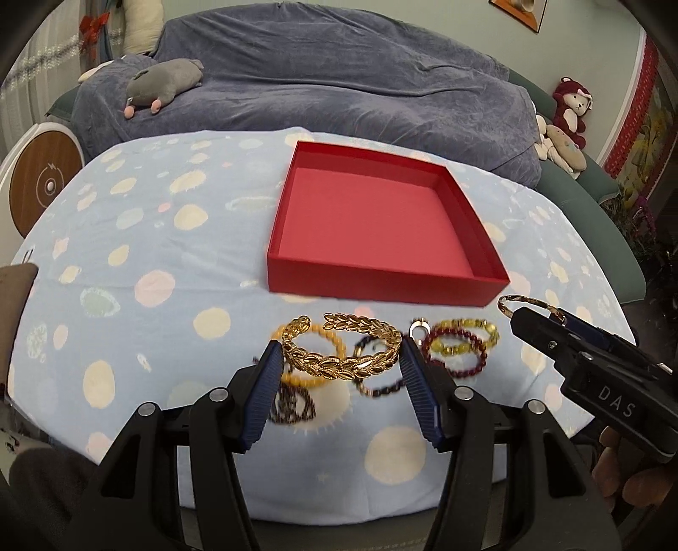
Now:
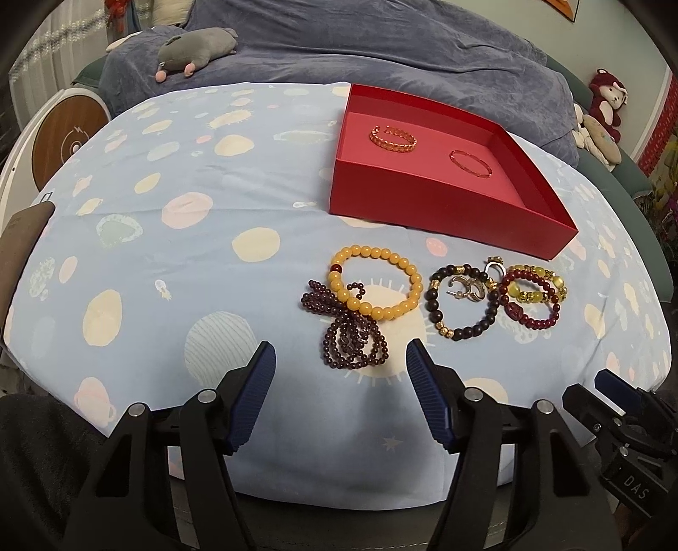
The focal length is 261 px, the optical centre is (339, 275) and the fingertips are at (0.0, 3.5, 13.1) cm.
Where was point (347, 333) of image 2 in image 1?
[283, 397]
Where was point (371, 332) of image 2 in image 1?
[302, 396]
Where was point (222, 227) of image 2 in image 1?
[184, 307]
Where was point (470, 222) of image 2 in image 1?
[397, 290]
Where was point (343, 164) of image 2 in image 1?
[274, 258]
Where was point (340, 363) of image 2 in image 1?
[279, 420]
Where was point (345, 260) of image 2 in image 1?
[282, 336]
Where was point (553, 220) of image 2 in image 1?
[480, 279]
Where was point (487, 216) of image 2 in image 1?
[410, 285]
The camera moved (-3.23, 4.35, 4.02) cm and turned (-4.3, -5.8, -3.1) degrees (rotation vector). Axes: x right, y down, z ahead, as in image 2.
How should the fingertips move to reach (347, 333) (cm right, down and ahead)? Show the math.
Match in image 1: (283, 397)
Lens distortion: too large to triangulate
Depth by eye ~ 14.6 cm
Right of the camera = (x - centre x) * depth / focal length = (347 - 339) * 14.6 / 261 = 0.4 cm
Down from the camera = (y - centre y) * depth / focal length = (333 - 275) * 14.6 / 261 = 3.2 cm
From the fingertips = (right, down, depth) - fingertips = (0.4, 3.2, 14.6) - (0.0, 3.5, 13.1) = (0.4, -0.3, 1.5) cm
Is that point where the fingertips would close? no
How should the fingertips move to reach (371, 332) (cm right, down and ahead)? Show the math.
Match in image 1: (302, 396)
Lens distortion: too large to triangulate
Depth by eye ~ 15.1 cm
Right of the camera = (x - centre x) * depth / focal length = (371 - 339) * 15.1 / 261 = 1.9 cm
Down from the camera = (y - centre y) * depth / focal length = (332 - 275) * 15.1 / 261 = 3.3 cm
From the fingertips = (right, down, depth) - fingertips = (1.9, 3.3, 15.1) - (0.0, 3.5, 13.1) = (1.9, -0.2, 2.0) cm
Is that point where the fingertips would close? no
